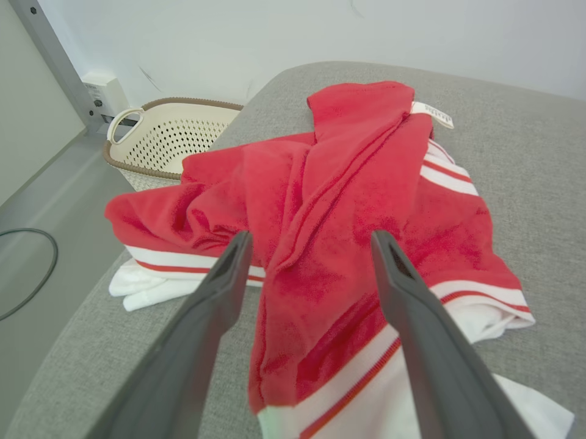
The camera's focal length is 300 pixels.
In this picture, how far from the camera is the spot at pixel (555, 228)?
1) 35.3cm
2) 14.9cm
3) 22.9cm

2) 14.9cm

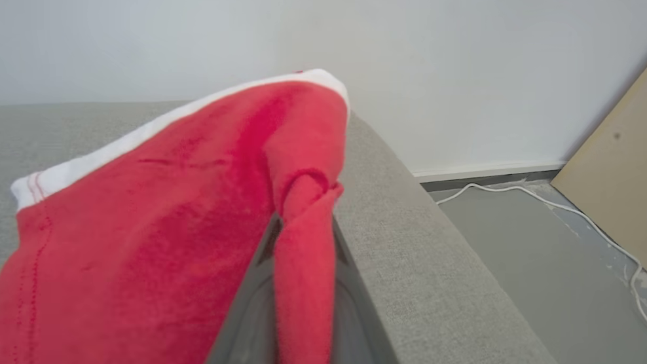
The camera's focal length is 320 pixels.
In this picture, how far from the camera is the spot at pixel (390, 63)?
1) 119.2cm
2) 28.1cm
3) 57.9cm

3) 57.9cm

